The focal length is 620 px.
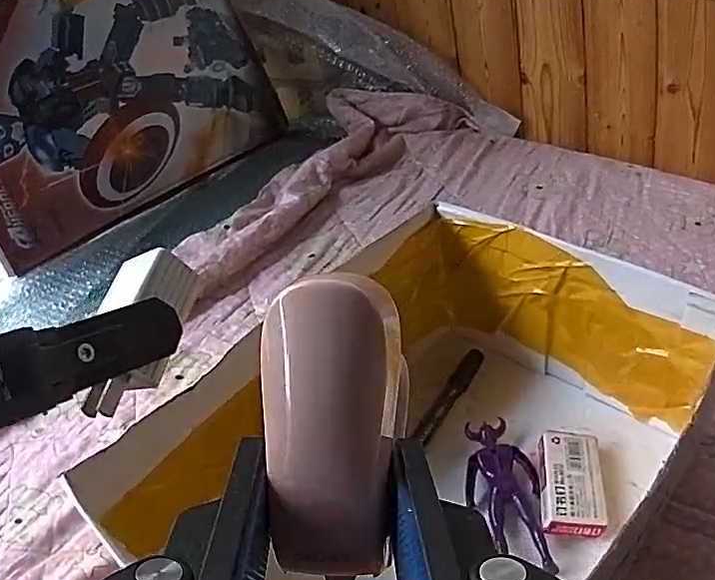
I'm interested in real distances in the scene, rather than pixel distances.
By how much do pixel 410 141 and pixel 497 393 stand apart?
43.3 centimetres

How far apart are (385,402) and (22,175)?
699 millimetres

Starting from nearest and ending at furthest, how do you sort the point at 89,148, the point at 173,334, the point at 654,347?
the point at 173,334, the point at 654,347, the point at 89,148

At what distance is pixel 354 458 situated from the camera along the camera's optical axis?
0.105 m

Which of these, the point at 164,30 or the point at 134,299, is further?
the point at 164,30

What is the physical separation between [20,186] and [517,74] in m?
0.630

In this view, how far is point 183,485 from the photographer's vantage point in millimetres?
340

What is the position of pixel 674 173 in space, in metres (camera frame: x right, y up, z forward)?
(0.378, 0.139, 0.653)

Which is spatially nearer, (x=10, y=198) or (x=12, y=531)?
(x=12, y=531)

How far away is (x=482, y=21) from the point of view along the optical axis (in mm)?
713

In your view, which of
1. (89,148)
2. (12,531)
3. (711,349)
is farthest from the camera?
(89,148)

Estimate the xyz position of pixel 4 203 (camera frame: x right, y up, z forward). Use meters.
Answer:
(-0.420, 0.105, 0.643)

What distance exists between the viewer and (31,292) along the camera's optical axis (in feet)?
2.142

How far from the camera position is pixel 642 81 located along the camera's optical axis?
0.616m

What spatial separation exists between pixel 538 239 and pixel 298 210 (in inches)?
13.29

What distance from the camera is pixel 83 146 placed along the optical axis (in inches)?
27.43

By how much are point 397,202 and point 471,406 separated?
30.5cm

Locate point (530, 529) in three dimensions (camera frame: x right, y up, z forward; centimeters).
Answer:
(10.2, -13.9, 33.0)

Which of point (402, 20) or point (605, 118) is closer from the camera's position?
point (605, 118)

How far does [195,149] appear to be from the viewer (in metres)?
0.790

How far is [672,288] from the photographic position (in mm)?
320

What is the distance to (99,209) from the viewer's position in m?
0.718

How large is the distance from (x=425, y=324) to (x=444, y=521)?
14.83 inches
